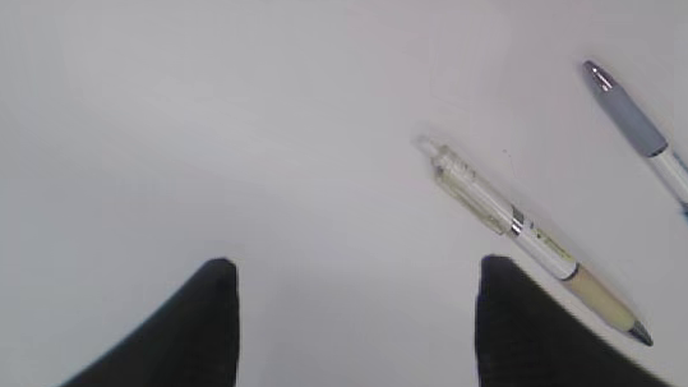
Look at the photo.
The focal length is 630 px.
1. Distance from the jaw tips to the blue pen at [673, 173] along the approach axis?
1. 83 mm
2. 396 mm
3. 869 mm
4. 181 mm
4
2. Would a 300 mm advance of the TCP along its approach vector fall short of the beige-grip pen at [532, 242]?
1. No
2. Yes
1
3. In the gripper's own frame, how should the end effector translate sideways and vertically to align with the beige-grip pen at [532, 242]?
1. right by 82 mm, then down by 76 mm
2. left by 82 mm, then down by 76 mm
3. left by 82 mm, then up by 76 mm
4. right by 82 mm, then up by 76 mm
1
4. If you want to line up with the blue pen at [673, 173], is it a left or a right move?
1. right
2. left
1
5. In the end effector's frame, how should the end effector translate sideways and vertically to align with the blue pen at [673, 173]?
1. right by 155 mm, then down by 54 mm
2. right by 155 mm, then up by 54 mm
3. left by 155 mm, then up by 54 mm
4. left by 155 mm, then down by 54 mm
1
